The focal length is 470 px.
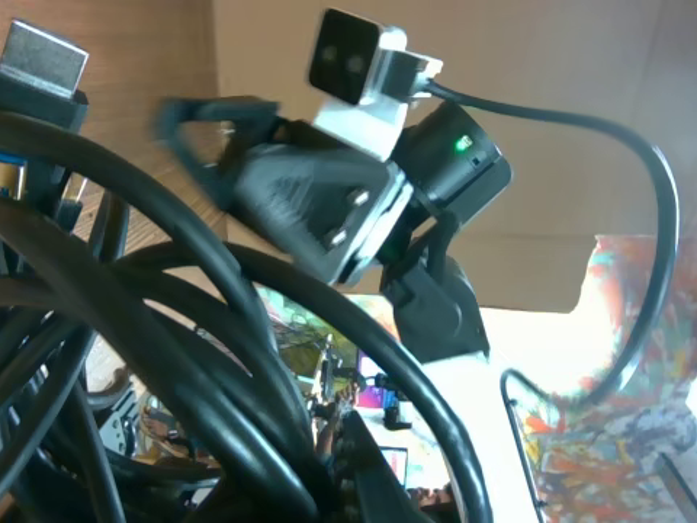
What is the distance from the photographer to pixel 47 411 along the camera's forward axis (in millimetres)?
106

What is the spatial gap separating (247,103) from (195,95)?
1.730ft

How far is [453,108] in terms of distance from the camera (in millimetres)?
302

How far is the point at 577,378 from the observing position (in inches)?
110.75

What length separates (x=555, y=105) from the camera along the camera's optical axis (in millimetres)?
751

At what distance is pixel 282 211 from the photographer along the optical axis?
0.629 ft

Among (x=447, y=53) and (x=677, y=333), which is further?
(x=677, y=333)

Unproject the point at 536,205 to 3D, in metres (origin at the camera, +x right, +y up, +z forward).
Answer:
(0.317, 0.095, 0.820)

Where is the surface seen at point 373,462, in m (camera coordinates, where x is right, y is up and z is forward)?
(0.004, -0.029, 0.069)

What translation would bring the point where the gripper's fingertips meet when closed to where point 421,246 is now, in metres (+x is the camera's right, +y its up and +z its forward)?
(0.057, 0.044, 0.229)

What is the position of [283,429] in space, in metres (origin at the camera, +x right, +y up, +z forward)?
(-0.011, -0.027, 0.076)

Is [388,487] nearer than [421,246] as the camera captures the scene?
Yes

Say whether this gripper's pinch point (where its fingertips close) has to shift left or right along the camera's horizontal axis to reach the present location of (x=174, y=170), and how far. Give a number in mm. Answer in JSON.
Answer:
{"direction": "left", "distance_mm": 241}

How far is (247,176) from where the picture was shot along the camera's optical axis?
0.17 metres

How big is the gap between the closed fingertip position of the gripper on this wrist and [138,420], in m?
0.58

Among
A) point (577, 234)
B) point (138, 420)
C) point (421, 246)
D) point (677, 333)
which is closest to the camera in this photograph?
point (421, 246)

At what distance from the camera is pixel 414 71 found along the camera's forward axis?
0.744ft

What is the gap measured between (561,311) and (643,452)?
2732 mm

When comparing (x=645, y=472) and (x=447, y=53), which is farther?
(x=645, y=472)

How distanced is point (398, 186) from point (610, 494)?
3.72m

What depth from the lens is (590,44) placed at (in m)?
0.71

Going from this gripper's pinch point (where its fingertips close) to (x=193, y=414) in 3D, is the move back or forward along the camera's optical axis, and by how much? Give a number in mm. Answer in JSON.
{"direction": "back", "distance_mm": 29}

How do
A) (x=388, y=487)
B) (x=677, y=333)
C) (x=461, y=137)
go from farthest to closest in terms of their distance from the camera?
(x=677, y=333)
(x=461, y=137)
(x=388, y=487)

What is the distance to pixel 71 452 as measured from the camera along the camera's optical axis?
114 mm

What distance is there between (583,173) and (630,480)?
121.84 inches

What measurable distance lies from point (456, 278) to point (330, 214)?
0.469 feet

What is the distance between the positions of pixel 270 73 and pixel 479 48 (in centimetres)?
32.8
